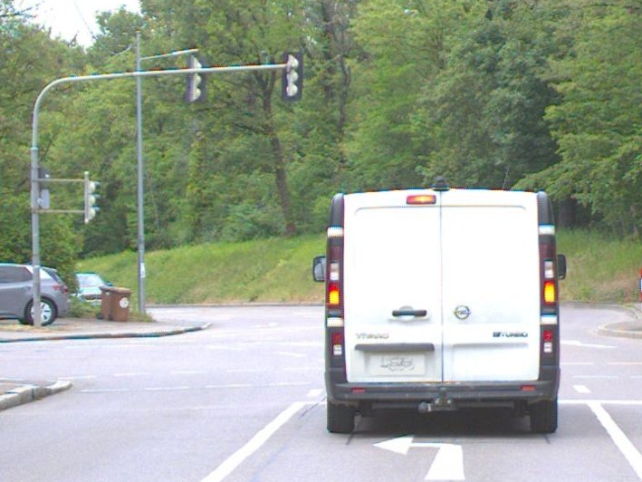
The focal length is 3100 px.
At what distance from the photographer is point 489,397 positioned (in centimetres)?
2391

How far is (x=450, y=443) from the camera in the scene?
24.9 meters

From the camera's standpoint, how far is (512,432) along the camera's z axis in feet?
85.6

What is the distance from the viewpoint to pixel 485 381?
78.8ft

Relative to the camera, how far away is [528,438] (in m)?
25.3
